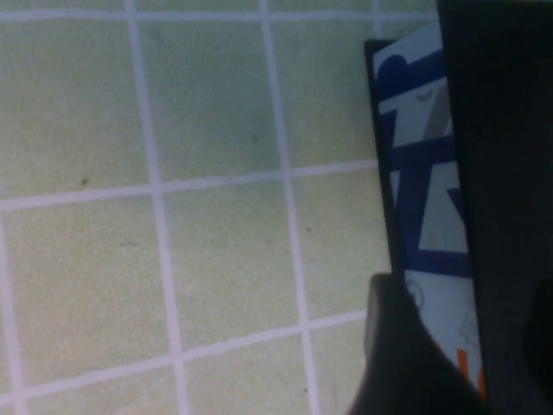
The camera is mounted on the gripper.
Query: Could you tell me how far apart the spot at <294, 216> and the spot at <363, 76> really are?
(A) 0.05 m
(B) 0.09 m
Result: A
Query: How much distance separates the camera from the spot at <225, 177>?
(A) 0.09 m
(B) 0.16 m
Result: B
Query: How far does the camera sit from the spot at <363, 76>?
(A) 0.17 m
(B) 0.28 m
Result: A
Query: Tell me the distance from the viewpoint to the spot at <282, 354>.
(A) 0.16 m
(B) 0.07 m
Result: A
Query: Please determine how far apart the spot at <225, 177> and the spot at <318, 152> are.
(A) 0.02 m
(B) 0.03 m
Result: B
